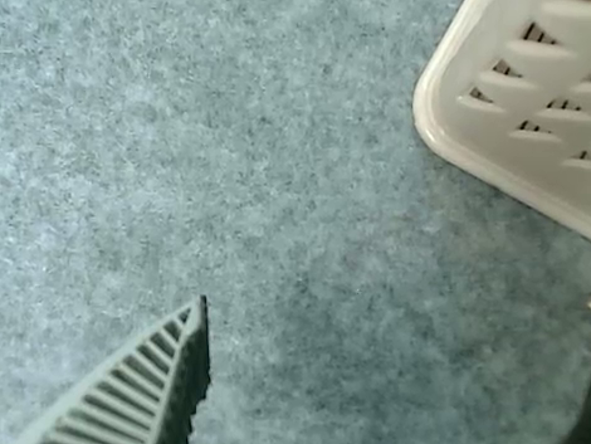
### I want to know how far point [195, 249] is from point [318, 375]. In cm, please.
4.9

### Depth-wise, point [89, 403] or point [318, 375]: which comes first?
point [89, 403]

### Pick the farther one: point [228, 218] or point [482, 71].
point [228, 218]

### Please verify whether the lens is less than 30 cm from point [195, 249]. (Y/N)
Y

